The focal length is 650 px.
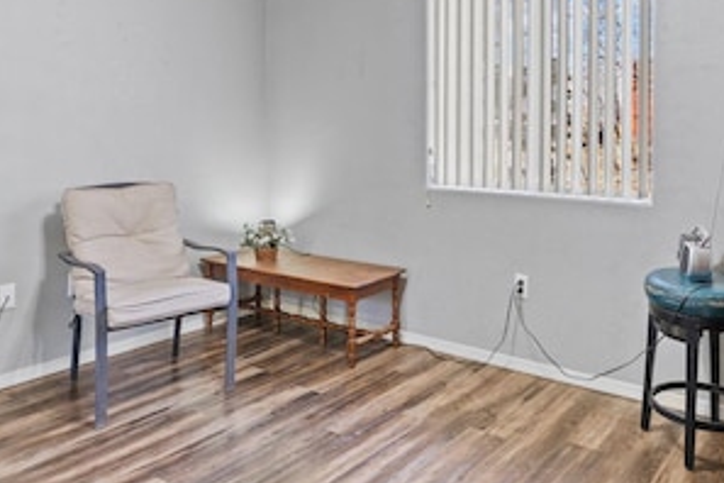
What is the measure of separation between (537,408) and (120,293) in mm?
1991

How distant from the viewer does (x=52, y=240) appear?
364cm

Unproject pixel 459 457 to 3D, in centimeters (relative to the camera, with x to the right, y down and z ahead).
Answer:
(40, 81, 267)

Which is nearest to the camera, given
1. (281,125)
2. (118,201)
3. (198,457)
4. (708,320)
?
(708,320)

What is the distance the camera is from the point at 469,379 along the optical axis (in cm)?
340

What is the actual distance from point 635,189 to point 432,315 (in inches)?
54.5

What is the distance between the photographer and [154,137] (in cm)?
398

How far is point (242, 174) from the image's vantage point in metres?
4.45

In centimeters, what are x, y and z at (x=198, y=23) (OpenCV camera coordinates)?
(-100, -139, 406)

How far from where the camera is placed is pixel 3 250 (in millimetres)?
3466

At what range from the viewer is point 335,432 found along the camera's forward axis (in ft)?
9.54

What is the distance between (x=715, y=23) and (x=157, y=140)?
310 centimetres

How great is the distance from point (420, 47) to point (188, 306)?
6.02 ft

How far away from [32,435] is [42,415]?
7.7 inches

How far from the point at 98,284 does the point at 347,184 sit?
1.57 metres

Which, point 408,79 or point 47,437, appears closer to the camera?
point 47,437

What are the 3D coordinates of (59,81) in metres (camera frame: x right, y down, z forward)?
(-1.55, -0.86, 3.53)

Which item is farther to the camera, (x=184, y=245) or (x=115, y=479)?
(x=184, y=245)

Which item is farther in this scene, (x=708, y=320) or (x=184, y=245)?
(x=184, y=245)

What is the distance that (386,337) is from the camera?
13.0 ft

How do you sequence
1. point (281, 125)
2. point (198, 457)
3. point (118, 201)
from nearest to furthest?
point (198, 457), point (118, 201), point (281, 125)

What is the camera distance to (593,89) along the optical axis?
2.98 meters

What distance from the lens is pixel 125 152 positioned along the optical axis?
385 cm
